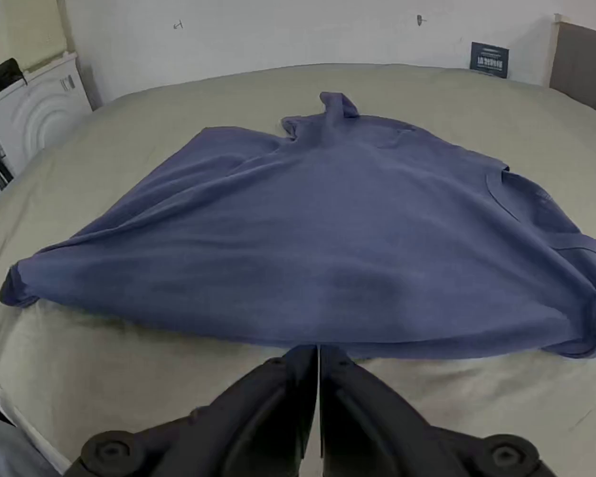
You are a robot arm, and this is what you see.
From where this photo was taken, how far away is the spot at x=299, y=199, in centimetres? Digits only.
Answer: 26.3
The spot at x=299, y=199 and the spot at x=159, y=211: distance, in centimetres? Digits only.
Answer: 15.0
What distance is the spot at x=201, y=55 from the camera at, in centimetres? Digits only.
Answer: 92.0
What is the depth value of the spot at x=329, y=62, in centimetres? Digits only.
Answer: 88.6
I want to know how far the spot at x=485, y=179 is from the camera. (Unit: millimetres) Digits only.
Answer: 247
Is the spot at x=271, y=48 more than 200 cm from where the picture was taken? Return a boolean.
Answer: False
